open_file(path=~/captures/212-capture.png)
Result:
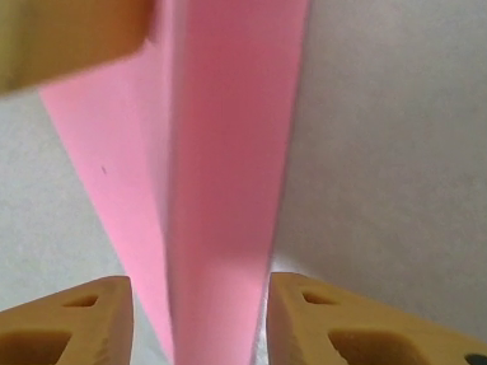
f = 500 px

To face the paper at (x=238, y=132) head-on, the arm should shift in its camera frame up.
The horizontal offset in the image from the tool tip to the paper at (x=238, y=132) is 0.8 cm right.
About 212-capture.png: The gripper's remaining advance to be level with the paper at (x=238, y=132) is 3.1 cm.
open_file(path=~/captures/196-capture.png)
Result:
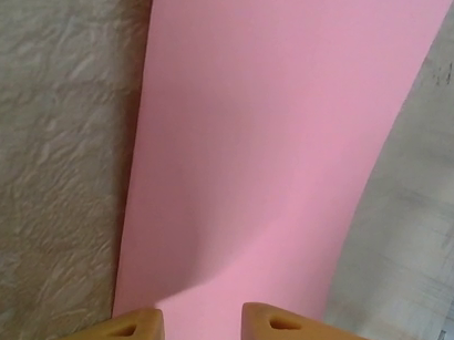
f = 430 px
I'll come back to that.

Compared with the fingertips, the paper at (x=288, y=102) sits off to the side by 2.2 cm right.
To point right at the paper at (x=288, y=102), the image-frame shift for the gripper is up.
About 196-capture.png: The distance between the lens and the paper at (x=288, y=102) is 10.4 cm.
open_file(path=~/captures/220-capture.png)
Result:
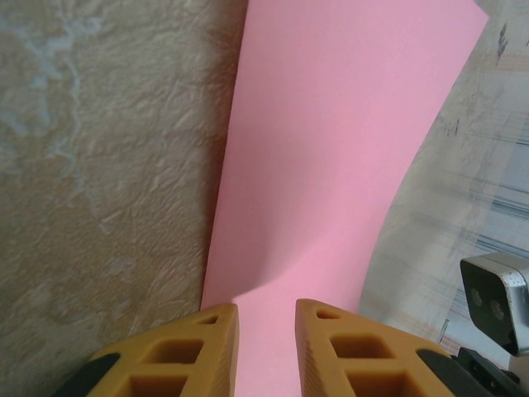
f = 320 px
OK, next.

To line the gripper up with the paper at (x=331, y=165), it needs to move 2.2 cm right.
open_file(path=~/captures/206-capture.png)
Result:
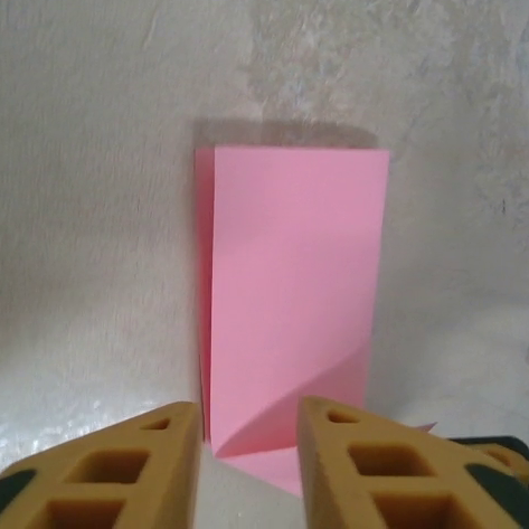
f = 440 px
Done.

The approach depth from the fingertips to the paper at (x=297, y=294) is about 7.0 cm.
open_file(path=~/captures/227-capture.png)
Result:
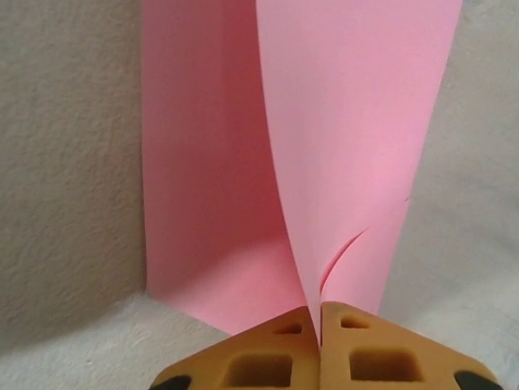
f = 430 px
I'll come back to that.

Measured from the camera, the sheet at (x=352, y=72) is 11.3 cm away.
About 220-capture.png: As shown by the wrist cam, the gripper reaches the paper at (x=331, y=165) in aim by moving up.
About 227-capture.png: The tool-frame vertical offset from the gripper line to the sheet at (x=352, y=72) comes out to 4.5 cm up.
